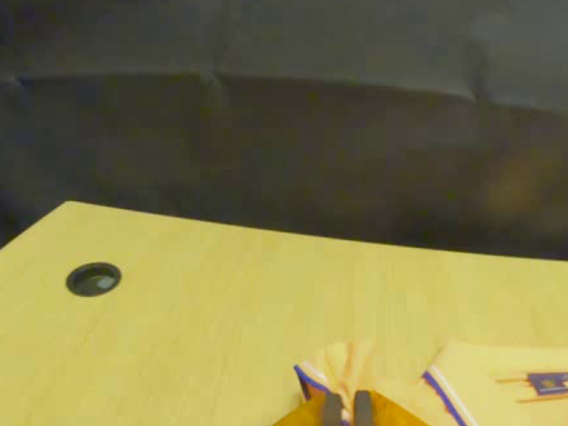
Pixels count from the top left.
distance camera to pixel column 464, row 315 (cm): 33
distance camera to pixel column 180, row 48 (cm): 46
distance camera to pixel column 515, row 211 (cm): 45
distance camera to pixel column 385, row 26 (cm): 41
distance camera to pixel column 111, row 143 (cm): 53
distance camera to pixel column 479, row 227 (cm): 47
